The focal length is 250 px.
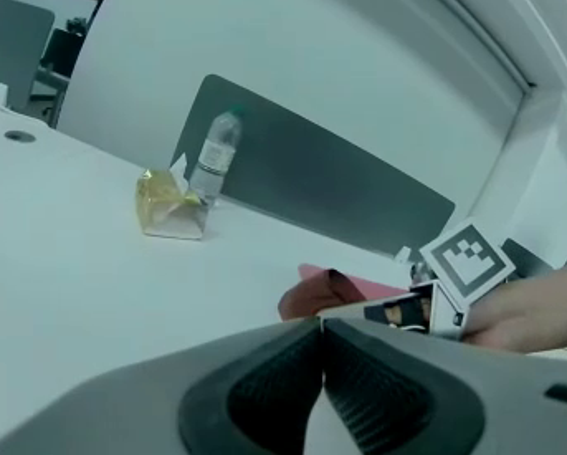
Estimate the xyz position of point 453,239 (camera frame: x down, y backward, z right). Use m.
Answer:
(0.013, -0.192, 0.151)

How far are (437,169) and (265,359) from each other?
1104mm

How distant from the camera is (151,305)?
251mm

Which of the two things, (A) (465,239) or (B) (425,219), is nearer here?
(A) (465,239)

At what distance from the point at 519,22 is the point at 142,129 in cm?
146.5

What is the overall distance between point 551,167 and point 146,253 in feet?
5.40

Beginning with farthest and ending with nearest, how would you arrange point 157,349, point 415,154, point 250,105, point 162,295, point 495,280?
point 415,154 → point 250,105 → point 162,295 → point 157,349 → point 495,280

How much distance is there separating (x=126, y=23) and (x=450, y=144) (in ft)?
4.22

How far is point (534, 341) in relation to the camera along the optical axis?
0.451 feet

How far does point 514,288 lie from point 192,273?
0.36 meters

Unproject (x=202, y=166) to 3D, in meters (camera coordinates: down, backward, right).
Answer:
(-0.115, -0.467, -0.157)

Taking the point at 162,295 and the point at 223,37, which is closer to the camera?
the point at 162,295

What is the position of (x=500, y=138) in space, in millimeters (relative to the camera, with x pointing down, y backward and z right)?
(-426, -898, 1057)

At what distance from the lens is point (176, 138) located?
2.453 feet

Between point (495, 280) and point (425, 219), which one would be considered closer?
point (495, 280)

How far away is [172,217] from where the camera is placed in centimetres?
35.6

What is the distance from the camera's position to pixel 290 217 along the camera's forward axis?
627 mm

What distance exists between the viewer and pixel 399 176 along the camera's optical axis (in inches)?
24.08

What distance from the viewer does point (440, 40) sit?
0.69m

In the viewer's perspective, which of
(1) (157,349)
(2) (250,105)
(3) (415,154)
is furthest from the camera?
(3) (415,154)

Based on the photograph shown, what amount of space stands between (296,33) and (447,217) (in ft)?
2.54

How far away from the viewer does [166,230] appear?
358 millimetres

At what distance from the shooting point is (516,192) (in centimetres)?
83.1
